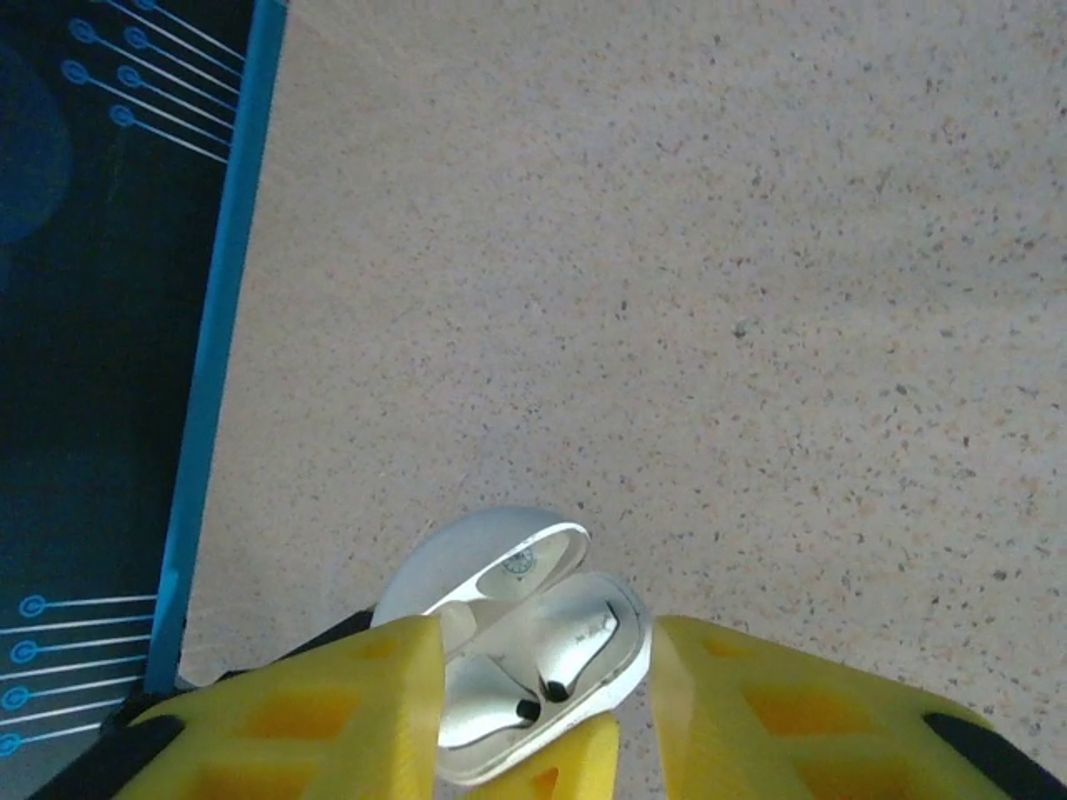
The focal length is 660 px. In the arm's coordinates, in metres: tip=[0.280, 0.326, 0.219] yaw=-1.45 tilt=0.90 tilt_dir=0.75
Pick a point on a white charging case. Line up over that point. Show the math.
White charging case: at (502, 582)
Going straight down, the gripper lands at: (638, 631)
Offset right in the picture ≈ -0.021 m
Offset up in the picture ≈ 0.009 m
Picture right, in the arm's axes = (cos(yaw), sin(yaw)) = (cos(-1.45), sin(-1.45)) = (0.121, -0.993)
Picture up, in the arm's axes = (-sin(yaw), cos(yaw)) = (0.993, 0.121)
Move = offset right × picture right + offset up × picture up = -0.021 × (0.121, -0.993) + 0.009 × (0.993, 0.121) = (0.006, 0.022) m
New position = tip + move = (0.280, 0.326) + (0.006, 0.022) = (0.286, 0.348) m
Length of the move = √(0.006² + 0.022²) = 0.023 m
Lined up to begin with (within 0.02 m)? 0.023 ≥ 0.02, so no
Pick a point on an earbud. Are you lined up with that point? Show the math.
Earbud: at (487, 704)
Going straight down, the gripper lands at: (638, 631)
Offset right in the picture ≈ -0.021 m
Offset up in the picture ≈ -0.012 m
Picture right, in the arm's axes = (cos(yaw), sin(yaw)) = (cos(-1.45), sin(-1.45)) = (0.121, -0.993)
Picture up, in the arm's axes = (-sin(yaw), cos(yaw)) = (0.993, 0.121)
Move = offset right × picture right + offset up × picture up = -0.021 × (0.121, -0.993) + (-0.012) × (0.993, 0.121) = (-0.014, 0.019) m
New position = tip + move = (0.280, 0.326) + (-0.014, 0.019) = (0.266, 0.345) m
Length of the move = √((-0.014)² + 0.019²) = 0.024 m
Lined up (within 0.02 m)? 0.024 ≥ 0.02, so no
